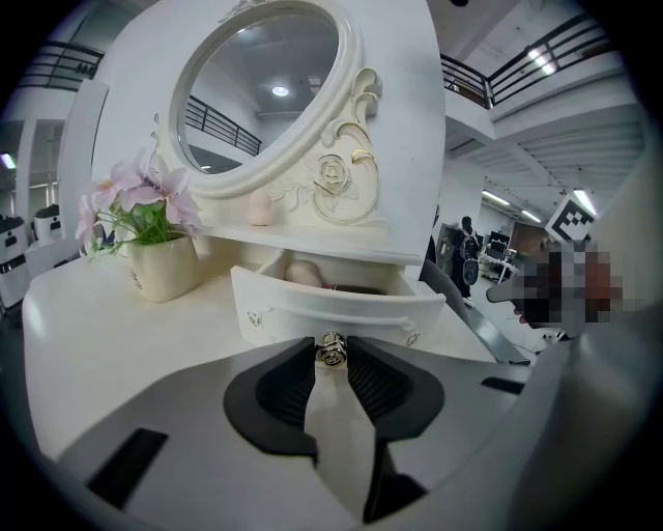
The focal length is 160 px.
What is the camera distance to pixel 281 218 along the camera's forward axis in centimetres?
28.8

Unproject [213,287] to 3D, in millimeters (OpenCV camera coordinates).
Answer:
(-179, 37, 206)

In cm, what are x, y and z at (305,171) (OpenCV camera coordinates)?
(-4.6, -16.4, 25.5)

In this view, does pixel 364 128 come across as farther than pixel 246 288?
Yes

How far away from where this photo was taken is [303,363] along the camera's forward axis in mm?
83

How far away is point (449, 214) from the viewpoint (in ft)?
9.618

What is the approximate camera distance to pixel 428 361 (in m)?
0.062

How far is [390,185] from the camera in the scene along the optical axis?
286mm

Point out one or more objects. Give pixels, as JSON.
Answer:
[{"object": "oval mirror", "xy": [260, 93]}]

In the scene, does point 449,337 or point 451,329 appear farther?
point 451,329

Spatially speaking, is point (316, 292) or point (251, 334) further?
point (251, 334)

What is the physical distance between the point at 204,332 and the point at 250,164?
0.915ft

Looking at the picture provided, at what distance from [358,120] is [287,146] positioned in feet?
0.438

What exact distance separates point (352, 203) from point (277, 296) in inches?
8.65

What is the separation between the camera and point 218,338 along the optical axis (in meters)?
0.128

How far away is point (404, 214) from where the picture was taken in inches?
11.86

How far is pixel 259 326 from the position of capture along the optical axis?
0.373 ft

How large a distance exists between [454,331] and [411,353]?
0.171m
